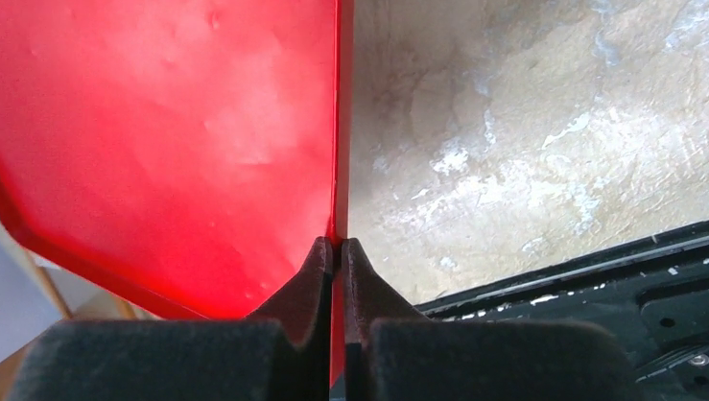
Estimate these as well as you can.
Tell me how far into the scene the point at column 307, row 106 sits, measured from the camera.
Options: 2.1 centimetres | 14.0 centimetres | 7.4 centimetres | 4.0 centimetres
14.0 centimetres
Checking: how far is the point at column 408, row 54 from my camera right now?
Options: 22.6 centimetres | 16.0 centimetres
22.6 centimetres
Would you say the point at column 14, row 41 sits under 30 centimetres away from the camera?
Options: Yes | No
Yes
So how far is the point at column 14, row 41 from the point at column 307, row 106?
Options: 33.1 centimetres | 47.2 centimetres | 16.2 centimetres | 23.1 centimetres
16.2 centimetres
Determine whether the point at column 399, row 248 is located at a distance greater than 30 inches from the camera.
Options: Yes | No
No
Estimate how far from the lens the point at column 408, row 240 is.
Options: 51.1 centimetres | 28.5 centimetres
28.5 centimetres
